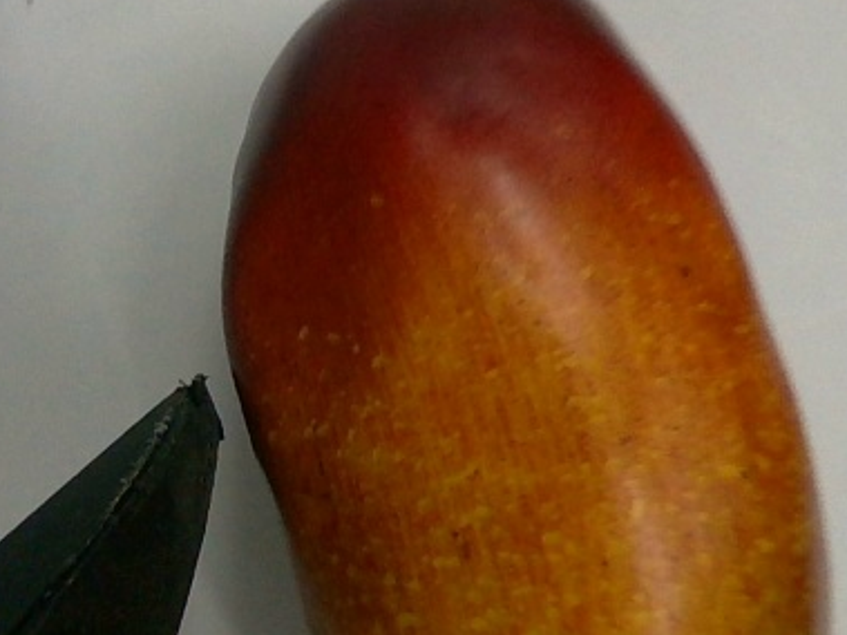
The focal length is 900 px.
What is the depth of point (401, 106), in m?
0.092
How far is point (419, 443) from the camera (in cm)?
8.0
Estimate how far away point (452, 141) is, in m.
0.089
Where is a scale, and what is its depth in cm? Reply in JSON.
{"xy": [5, 63], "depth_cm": 16.7}
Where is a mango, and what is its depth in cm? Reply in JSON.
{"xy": [521, 376], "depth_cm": 8.0}
